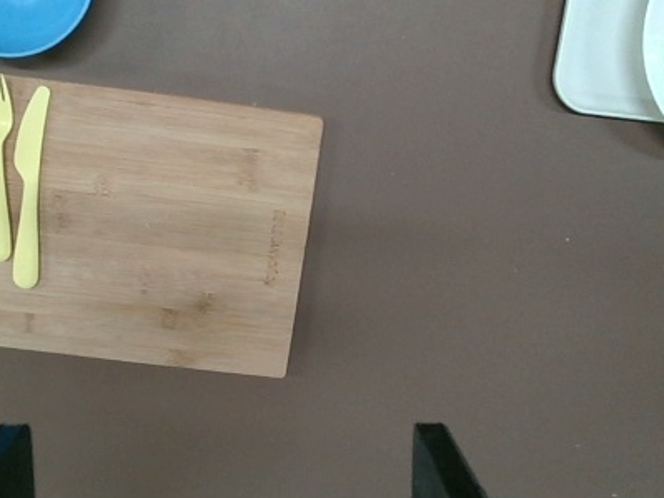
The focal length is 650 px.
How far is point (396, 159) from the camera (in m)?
0.56
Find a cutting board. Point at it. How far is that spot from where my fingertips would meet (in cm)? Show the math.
Where the fingertips would meet: at (224, 437), depth ≈ 16.4 cm
Cutting board: at (177, 199), depth ≈ 55.0 cm
Forward = object depth - fingertip depth = 55.0 - 16.4 = 38.6 cm
Right of the fingertips ≈ -6.5 cm
Down from the fingertips ≈ -5.7 cm
Total distance = sqrt(forward^2 + right^2 + down^2) = sqrt(38.6^2 + (-6.5)^2 + (-5.7)^2) = 39.6 cm
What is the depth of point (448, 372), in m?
0.60
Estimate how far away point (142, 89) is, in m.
0.55
